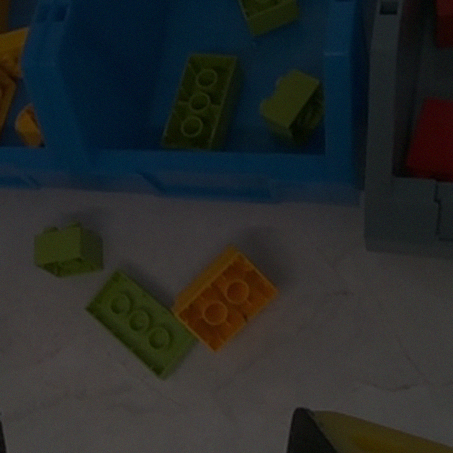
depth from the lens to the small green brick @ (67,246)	37.7 cm
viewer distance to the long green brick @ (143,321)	36.6 cm
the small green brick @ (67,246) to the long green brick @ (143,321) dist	6.2 cm
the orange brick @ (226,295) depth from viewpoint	33.4 cm
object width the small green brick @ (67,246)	4.1 cm
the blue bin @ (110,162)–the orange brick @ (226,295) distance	9.5 cm
